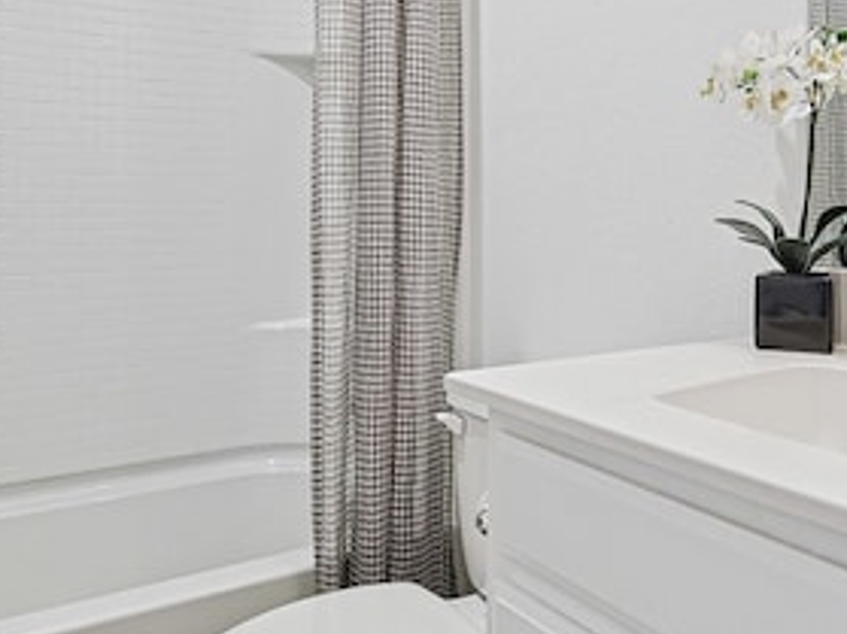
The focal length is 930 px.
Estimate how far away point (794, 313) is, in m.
1.168
